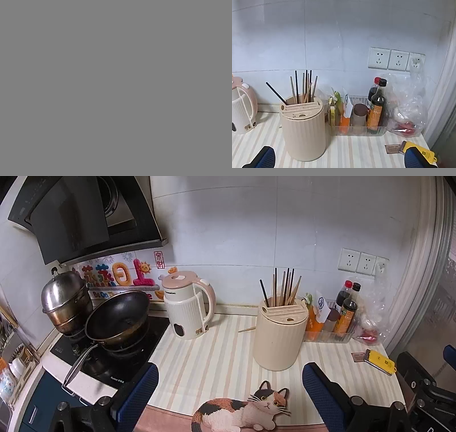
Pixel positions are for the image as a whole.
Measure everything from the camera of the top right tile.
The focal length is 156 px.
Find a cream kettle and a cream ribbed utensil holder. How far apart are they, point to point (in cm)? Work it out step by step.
Cream kettle: pixel (238, 105), depth ≈ 52.8 cm
Cream ribbed utensil holder: pixel (304, 130), depth ≈ 46.8 cm
Difference across the image ≈ 31.0 cm
Depth difference = 52.8 - 46.8 = 6.0 cm
Distance = √(difference across the image² + depth difference²) = √(31.0² + 6.0²) = 31.6 cm
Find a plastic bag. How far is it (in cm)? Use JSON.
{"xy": [409, 108], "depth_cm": 65.6}
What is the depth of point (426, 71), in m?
0.671
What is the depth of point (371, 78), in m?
0.694
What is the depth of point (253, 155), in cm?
53.9
